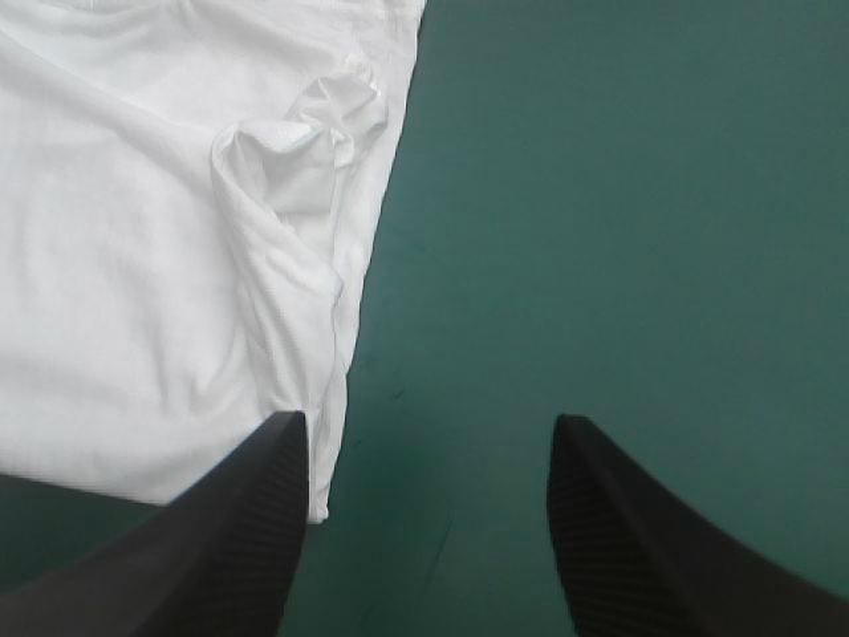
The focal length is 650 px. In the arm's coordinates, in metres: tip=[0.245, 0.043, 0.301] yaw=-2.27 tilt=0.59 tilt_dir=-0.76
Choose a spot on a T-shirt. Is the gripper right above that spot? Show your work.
T-shirt: at (147, 266)
Where the gripper would land: (402, 447)
Error right in the picture ≈ -0.132 m
Error up in the picture ≈ 0.087 m
Picture right, in the arm's axes = (cos(yaw), sin(yaw)) = (cos(-2.27), sin(-2.27)) = (-0.644, -0.765)
Picture up, in the arm's axes = (-sin(yaw), cos(yaw)) = (0.765, -0.644)
Move = error right × picture right + error up × picture up = -0.132 × (-0.644, -0.765) + 0.087 × (0.765, -0.644) = (0.152, 0.045) m
New position = tip + move = (0.245, 0.043) + (0.152, 0.045) = (0.397, 0.088) m
Length of the move = √(0.152² + 0.045²) = 0.159 m
Lined up (within 0.02 m)? 0.159 ≥ 0.02, so no
